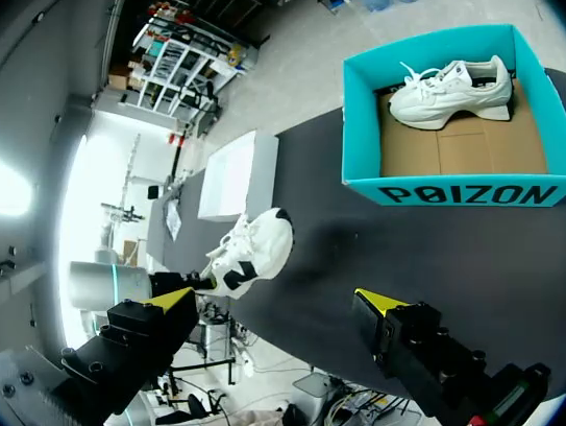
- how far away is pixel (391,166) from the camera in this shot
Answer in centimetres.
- 42.7 cm.
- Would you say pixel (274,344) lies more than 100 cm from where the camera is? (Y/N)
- N.
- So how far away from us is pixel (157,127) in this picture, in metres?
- 4.238 m.
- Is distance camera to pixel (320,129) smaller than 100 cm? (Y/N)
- Y.
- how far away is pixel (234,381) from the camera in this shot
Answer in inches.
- 74.7 in.
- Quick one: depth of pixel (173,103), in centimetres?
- 395.0 cm.
